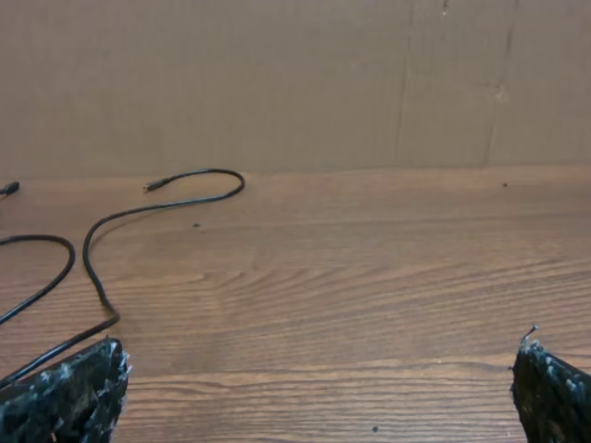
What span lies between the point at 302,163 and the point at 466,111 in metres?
0.259

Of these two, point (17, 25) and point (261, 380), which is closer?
point (261, 380)

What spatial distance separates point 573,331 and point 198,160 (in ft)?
1.701

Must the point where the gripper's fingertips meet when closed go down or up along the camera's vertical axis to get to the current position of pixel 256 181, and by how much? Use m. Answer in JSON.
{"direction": "up", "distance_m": 0.092}

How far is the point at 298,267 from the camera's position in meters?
0.406

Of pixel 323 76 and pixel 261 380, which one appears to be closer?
pixel 261 380

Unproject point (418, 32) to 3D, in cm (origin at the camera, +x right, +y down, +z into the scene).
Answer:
(16.7, -25.7, 53.0)

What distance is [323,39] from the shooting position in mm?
536

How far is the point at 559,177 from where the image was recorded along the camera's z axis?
56.6 cm

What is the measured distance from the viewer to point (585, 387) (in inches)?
2.68

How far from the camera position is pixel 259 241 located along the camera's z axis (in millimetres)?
451

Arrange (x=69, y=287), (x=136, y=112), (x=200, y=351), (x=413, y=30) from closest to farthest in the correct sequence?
(x=200, y=351) → (x=69, y=287) → (x=413, y=30) → (x=136, y=112)

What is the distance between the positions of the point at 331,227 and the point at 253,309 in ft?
0.516

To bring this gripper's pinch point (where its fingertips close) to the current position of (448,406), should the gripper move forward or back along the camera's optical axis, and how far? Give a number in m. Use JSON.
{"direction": "forward", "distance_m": 0.167}

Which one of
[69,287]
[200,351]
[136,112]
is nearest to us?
[200,351]

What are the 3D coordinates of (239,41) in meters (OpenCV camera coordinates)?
(-0.074, -0.241, 0.539)

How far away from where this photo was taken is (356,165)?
0.622 m

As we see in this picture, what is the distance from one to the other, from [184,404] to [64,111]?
486 millimetres

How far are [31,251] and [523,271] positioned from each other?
1.702ft

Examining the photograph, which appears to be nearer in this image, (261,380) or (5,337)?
(261,380)

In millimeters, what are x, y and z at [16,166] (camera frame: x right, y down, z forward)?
(-415, -82, 626)

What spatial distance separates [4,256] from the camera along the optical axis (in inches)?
17.57

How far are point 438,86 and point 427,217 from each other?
212 millimetres

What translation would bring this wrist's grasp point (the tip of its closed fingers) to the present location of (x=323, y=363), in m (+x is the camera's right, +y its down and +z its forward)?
(0.015, 0.073, 0.205)

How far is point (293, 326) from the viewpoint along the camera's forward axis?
1.098ft

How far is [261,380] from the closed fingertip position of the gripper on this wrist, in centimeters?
21.4

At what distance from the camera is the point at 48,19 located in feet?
1.745
